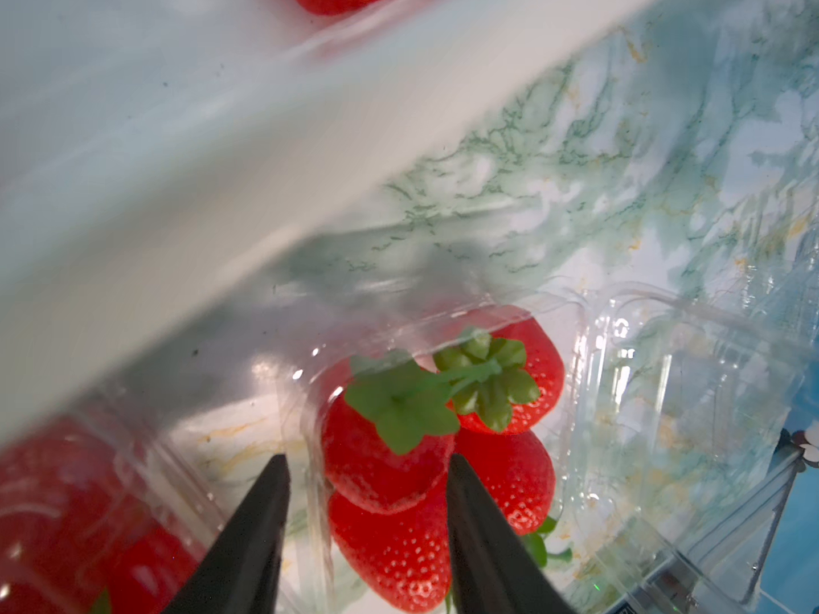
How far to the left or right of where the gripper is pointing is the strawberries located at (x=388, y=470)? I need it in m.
Should be 0.008 metres right.
